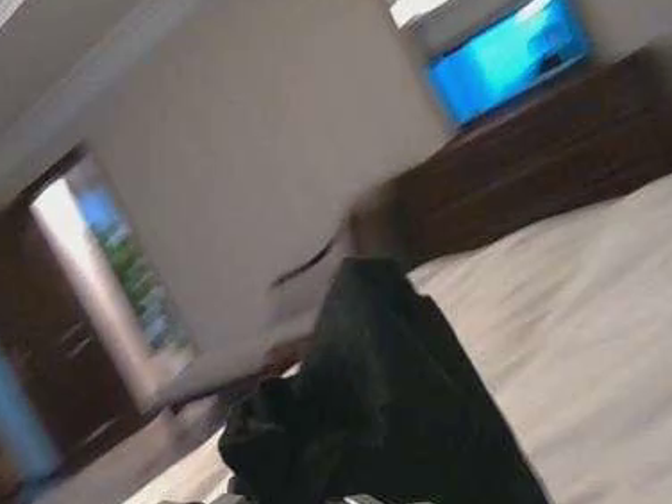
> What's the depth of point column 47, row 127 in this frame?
4.84m.
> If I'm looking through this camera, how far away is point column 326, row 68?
3.92m.
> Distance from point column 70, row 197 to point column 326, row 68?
2.37m.
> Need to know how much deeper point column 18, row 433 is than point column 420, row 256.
1.12m.
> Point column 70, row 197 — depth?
5.16m.
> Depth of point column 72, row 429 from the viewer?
4.83m.
